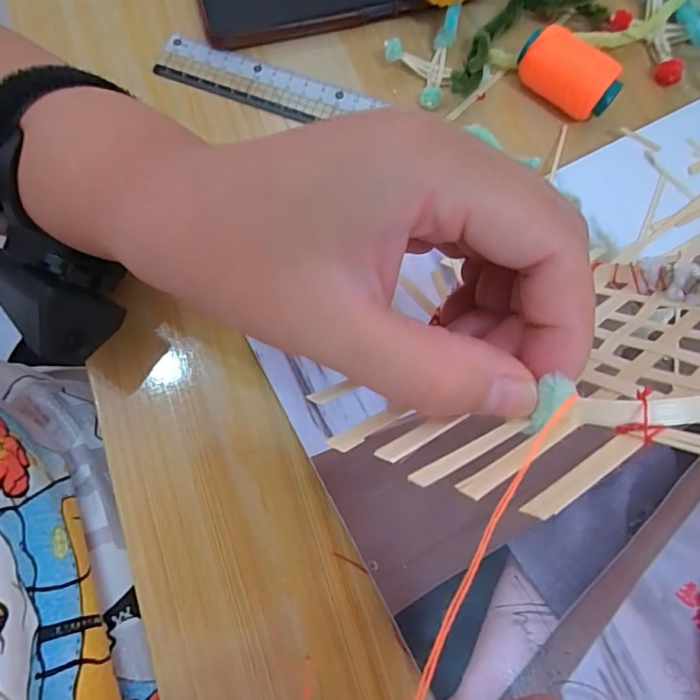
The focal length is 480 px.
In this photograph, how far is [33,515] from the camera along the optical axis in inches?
7.07

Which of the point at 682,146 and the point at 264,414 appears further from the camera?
the point at 682,146

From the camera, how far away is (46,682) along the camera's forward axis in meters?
0.161

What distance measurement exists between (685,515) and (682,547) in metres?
0.014

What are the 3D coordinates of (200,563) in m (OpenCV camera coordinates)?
(-0.065, 0.094, 0.209)

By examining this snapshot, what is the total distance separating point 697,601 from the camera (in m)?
0.203

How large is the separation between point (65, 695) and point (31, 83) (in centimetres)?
21.1

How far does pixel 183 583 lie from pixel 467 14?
34.9 centimetres

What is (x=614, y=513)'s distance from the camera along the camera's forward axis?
0.697 feet

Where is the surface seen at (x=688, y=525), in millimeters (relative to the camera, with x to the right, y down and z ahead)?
(149, 77, 211)

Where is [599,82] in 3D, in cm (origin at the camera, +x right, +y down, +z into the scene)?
(12.8, -13.7, 24.6)

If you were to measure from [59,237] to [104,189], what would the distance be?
4.9cm

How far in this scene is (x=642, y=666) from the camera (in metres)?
0.196

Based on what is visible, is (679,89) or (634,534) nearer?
(634,534)

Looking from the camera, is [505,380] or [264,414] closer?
[505,380]

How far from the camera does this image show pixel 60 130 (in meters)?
0.159

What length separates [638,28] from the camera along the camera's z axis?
10.82 inches

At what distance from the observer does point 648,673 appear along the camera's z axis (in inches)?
7.71

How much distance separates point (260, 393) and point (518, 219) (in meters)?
0.153

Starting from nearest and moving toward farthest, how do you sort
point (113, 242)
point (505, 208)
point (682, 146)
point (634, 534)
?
point (505, 208), point (113, 242), point (634, 534), point (682, 146)

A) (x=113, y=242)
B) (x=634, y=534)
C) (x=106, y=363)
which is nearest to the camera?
(x=113, y=242)

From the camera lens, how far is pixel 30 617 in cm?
16.4

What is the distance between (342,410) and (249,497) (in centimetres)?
5.7
